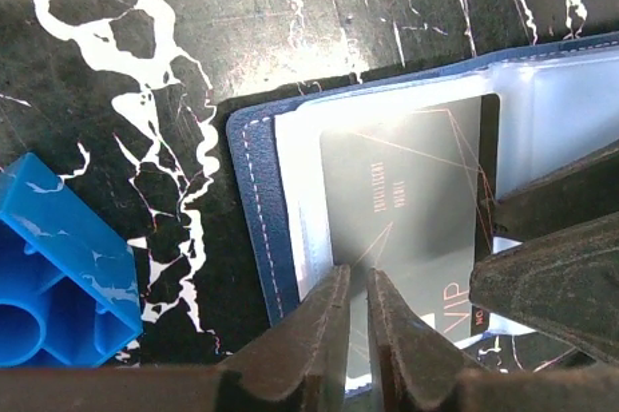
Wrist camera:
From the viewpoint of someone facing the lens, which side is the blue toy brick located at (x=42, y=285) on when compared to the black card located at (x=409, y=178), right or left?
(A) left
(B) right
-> (B)
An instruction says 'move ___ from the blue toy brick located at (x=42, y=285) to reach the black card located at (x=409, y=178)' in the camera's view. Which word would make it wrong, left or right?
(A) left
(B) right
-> (A)
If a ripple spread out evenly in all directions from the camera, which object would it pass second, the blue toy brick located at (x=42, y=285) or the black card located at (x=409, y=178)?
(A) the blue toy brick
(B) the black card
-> (B)
